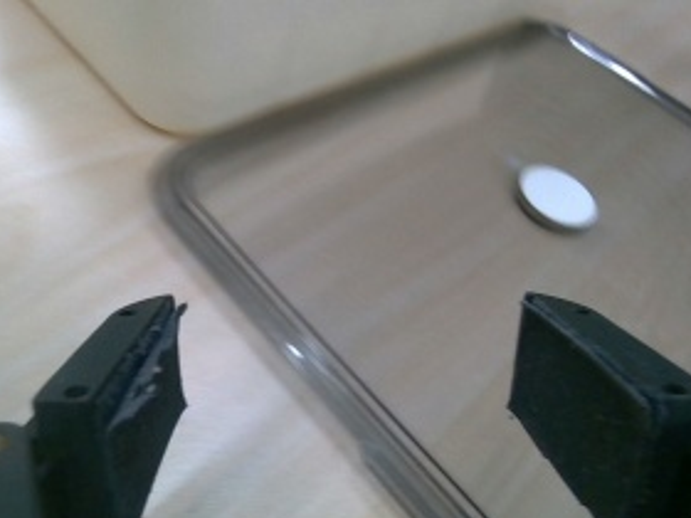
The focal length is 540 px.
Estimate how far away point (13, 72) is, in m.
0.220
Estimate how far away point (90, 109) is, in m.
0.216
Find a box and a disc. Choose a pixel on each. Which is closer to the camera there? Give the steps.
Box: at (267, 62), depth ≈ 20.6 cm
Disc: at (556, 196), depth ≈ 24.1 cm
Depths: 20.6 < 24.1
Closer: box
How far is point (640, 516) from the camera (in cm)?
7.0
